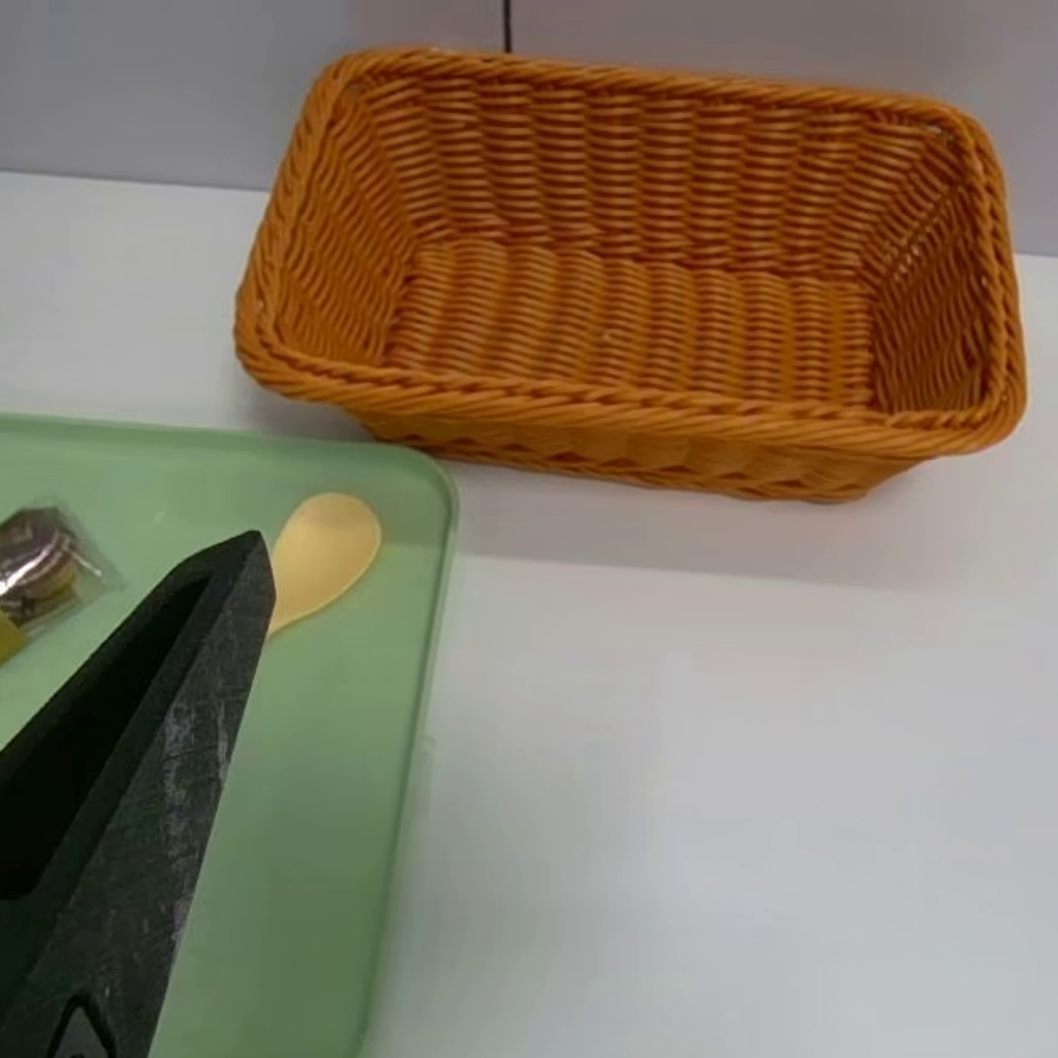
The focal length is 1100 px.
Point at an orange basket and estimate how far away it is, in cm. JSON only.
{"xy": [632, 275], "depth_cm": 52.8}
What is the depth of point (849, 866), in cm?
39.8
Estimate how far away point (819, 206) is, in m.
0.51
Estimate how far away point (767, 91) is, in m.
0.47
